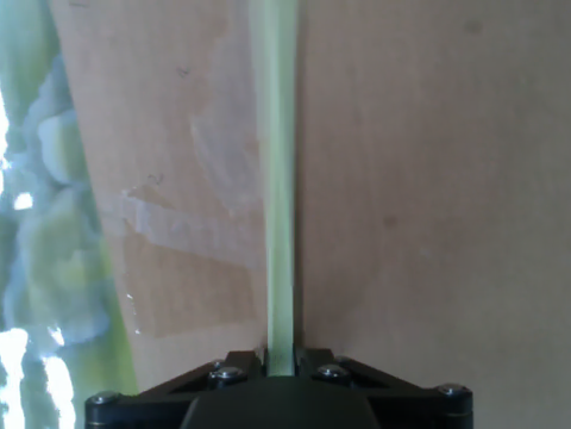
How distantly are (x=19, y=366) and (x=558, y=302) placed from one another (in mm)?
268

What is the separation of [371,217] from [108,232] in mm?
125

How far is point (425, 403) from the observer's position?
12.7 centimetres

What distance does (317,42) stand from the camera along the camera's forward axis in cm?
23.9

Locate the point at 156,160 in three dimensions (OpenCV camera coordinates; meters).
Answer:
(-0.060, -0.025, 0.250)

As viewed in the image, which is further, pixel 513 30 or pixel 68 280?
pixel 68 280

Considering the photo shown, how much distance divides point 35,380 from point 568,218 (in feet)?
0.90

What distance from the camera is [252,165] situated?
24.9 centimetres

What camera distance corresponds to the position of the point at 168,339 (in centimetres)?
26.6

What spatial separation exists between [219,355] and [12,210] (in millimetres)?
122

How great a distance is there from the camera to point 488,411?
26.9 cm

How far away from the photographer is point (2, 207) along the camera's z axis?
10.26 inches

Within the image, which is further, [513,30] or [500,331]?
[500,331]

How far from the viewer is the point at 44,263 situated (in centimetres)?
26.5

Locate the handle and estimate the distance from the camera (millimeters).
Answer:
[277,179], 250 millimeters

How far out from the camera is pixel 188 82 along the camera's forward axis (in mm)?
243

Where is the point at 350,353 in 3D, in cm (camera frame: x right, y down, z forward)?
(3.2, 6.8, 26.4)
